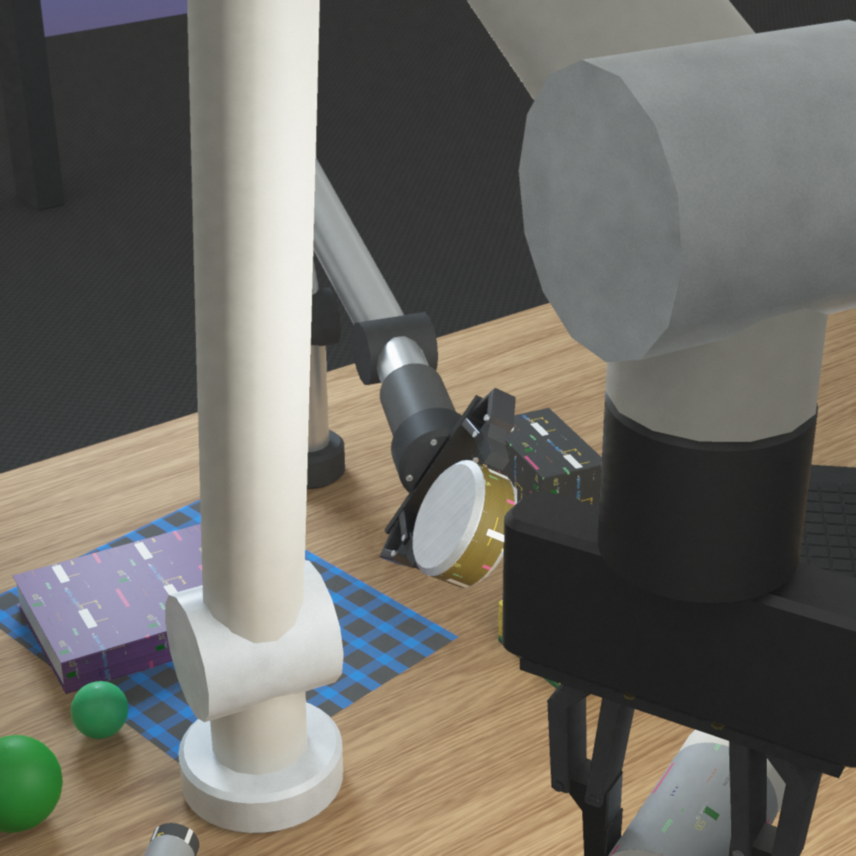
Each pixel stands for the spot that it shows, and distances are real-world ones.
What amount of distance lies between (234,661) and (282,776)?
0.114 meters

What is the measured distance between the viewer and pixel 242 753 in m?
1.103

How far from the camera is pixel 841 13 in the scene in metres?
5.991

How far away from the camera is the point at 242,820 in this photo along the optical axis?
3.606 ft

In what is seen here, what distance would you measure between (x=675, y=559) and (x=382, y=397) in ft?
2.440

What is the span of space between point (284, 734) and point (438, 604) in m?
0.278

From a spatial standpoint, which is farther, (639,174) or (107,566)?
(107,566)

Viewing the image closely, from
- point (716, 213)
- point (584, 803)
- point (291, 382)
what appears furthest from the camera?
point (291, 382)

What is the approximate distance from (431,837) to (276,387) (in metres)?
0.368

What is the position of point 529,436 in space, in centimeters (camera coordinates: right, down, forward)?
(9.3, 0.8, 145.5)

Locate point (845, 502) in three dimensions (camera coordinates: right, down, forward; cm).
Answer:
(38.9, 7.0, 147.1)

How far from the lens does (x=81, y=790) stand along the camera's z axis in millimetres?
1149

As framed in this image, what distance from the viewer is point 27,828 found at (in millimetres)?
1094

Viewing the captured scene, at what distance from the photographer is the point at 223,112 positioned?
2.702ft

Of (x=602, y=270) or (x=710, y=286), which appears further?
(x=602, y=270)

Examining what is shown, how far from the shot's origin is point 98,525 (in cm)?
146.5

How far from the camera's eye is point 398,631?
1.317 m
